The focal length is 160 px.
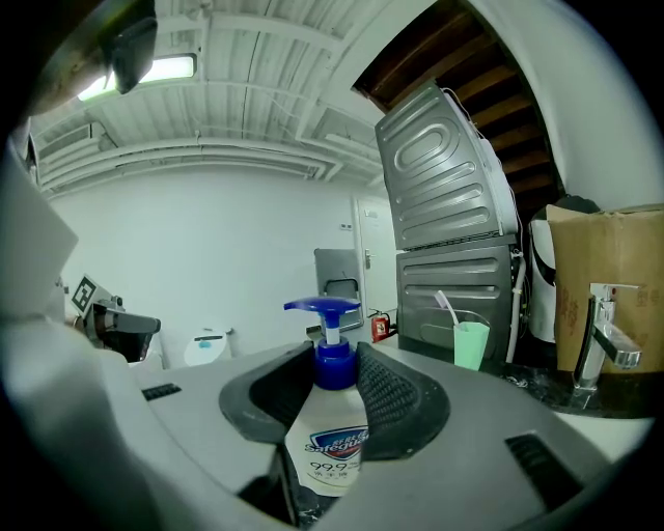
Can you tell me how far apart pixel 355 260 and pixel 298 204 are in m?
1.144

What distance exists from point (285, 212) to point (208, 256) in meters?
1.130

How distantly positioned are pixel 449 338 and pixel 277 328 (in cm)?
183.0

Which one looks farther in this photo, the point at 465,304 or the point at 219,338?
the point at 219,338

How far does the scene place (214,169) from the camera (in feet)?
5.144

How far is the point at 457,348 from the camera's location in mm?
246

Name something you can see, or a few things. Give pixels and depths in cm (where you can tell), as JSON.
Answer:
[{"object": "chrome tap", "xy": [607, 337]}, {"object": "green cup", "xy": [469, 343], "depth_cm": 22.1}, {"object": "white pump bottle", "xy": [334, 437]}]

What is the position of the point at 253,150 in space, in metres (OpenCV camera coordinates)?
(-0.977, -1.397, 1.514)

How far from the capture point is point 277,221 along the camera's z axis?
1951 mm

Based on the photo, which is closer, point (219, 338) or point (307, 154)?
point (219, 338)

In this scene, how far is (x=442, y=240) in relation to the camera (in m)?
0.556

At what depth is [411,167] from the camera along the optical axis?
636 millimetres

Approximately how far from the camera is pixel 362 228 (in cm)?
261.0

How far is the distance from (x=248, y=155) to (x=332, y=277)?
187.7cm

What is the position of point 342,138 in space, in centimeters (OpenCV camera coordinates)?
(9.8, -150.9, 154.1)

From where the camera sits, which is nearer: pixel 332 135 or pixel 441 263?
pixel 441 263

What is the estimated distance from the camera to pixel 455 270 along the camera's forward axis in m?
0.515

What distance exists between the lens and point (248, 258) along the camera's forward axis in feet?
5.733
